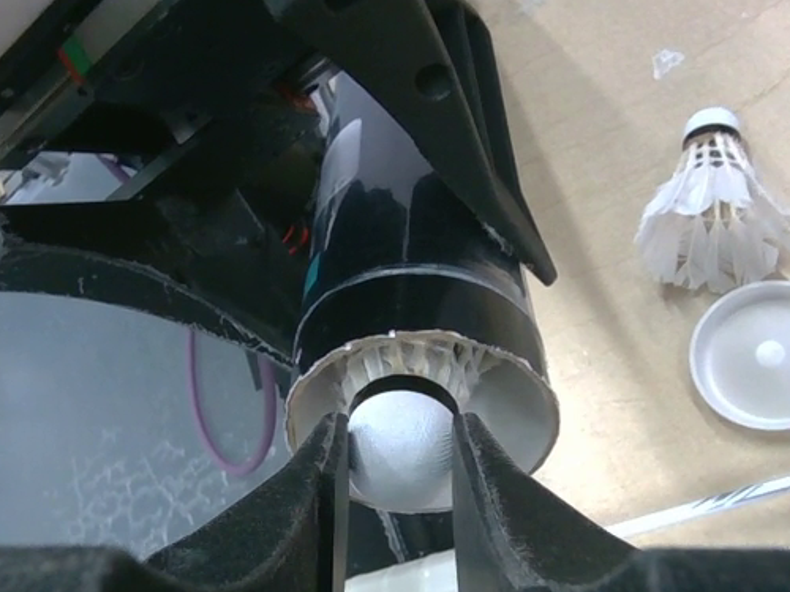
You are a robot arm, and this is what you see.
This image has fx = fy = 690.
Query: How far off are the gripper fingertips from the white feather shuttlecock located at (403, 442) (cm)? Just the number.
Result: 0.4
